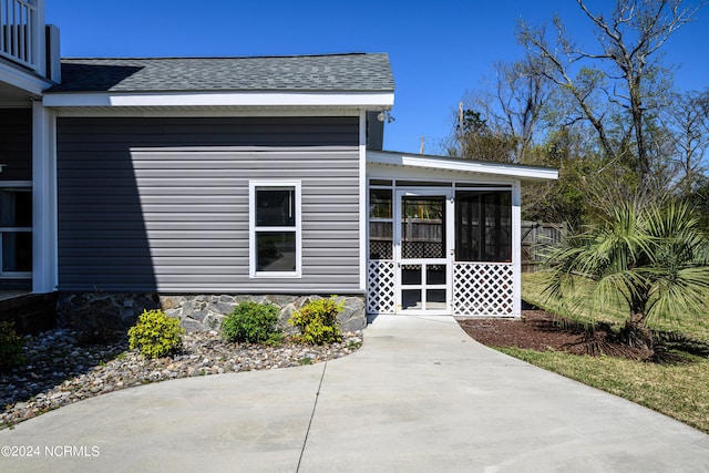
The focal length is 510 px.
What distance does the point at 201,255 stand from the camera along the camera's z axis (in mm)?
7938

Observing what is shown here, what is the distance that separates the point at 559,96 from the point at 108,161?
2070cm

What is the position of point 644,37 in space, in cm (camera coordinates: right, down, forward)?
(1121, -772, 1986)

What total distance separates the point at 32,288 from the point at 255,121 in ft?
13.9

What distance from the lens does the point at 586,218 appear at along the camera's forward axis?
18594 mm

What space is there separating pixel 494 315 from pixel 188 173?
5800 millimetres

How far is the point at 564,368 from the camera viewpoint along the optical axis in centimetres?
607

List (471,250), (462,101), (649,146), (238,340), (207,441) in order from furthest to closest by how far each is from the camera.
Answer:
(462,101) > (649,146) > (471,250) > (238,340) > (207,441)

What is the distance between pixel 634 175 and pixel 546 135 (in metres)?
4.62

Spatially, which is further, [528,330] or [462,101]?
[462,101]

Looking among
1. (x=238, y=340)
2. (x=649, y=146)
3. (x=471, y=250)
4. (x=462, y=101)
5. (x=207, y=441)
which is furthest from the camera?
(x=462, y=101)

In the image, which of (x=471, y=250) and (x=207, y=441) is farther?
(x=471, y=250)

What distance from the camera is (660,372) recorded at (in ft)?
20.0

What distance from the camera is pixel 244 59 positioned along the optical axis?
987 centimetres

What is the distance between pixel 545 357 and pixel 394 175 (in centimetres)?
393

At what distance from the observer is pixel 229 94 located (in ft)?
24.6

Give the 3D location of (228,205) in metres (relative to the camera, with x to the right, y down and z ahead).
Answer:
(-1.94, -0.48, 7.93)

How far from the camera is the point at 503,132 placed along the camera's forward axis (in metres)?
24.1

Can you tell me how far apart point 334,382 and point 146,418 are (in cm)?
184

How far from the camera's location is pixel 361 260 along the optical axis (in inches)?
311

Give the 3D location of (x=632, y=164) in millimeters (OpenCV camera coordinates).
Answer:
(11059, -2870, 20453)

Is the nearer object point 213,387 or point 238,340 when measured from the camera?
point 213,387

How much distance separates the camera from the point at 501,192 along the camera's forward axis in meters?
9.29
